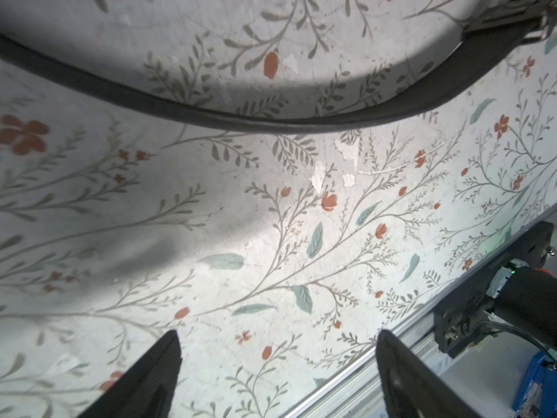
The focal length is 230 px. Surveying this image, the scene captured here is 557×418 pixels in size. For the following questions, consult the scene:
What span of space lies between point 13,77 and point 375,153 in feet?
0.57

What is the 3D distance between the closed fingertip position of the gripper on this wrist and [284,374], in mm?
109

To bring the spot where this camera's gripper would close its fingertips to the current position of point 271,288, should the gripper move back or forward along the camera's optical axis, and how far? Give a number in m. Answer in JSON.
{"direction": "forward", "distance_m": 0.056}

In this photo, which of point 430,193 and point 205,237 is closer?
point 205,237

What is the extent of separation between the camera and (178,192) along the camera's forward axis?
112 millimetres

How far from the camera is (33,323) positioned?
4.05 inches

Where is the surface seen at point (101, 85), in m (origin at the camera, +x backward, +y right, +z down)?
(-0.088, -0.067, -0.044)

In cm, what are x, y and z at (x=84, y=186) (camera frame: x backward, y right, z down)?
(-9.7, -8.0, -0.9)

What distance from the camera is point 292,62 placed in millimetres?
117

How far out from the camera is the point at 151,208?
0.358ft

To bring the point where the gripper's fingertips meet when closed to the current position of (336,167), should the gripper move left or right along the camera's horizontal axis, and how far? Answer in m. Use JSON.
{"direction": "right", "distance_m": 0.036}

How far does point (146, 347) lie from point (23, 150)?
0.10 meters

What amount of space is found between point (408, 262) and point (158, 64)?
8.67 inches

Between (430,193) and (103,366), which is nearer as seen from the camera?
(103,366)

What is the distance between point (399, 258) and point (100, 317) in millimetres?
207

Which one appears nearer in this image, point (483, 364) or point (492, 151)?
point (492, 151)

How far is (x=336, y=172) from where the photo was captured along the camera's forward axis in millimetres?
147

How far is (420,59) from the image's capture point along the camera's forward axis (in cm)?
14.8

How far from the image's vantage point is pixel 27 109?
0.273ft

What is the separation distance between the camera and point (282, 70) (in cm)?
11.6

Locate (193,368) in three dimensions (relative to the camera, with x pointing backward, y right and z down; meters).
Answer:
(-0.145, -0.053, 0.092)

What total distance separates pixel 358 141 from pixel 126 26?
0.409 ft

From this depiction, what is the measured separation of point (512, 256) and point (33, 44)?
0.42 metres

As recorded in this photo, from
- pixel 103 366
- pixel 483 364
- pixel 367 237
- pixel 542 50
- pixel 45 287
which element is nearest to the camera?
pixel 45 287

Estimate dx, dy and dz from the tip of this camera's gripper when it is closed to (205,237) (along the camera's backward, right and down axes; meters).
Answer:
(-0.029, -0.038, -0.036)

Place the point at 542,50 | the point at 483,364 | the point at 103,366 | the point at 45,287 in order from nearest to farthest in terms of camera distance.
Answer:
the point at 45,287 → the point at 103,366 → the point at 542,50 → the point at 483,364

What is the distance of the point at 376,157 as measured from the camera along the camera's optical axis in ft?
0.51
